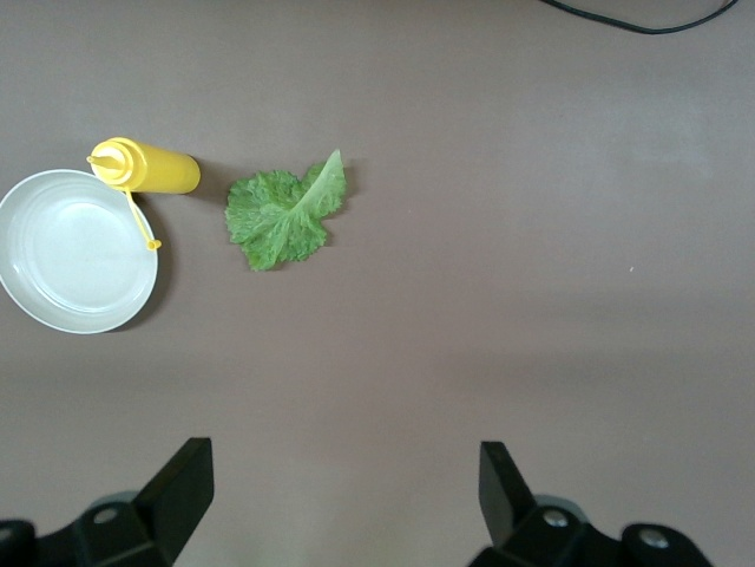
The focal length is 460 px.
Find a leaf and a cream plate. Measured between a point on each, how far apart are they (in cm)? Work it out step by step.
Leaf: pixel (276, 212), depth ≈ 53.5 cm
Cream plate: pixel (77, 265), depth ≈ 56.6 cm
Gap across the image ≈ 26.4 cm
Depth gap = 56.6 − 53.5 = 3.1 cm
Straight-line distance = √(gap across the image² + depth gap²) = √(26.4² + 3.1²) = 26.6 cm
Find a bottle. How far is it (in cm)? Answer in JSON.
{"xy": [135, 165], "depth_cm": 40.6}
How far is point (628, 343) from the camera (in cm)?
58.2
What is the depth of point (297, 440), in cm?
61.1
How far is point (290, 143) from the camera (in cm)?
54.2
